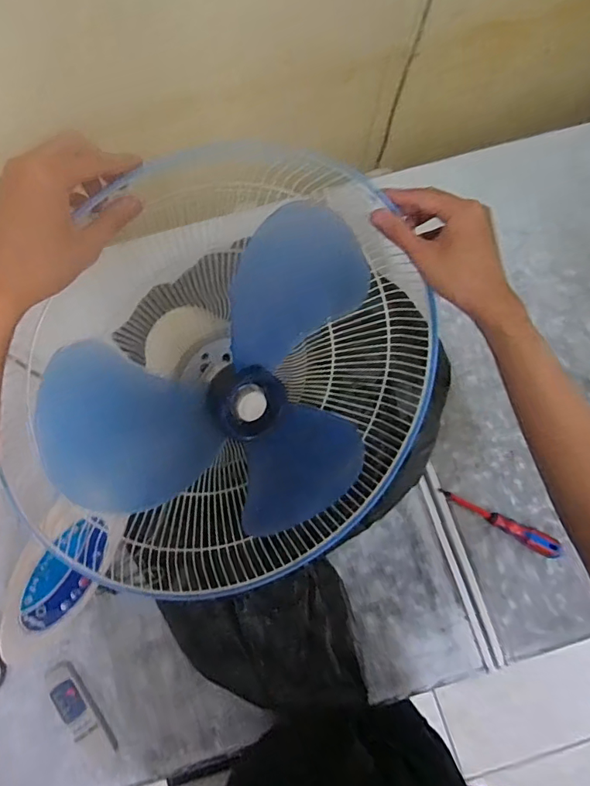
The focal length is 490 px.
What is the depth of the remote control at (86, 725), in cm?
57.2
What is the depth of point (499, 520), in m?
0.61
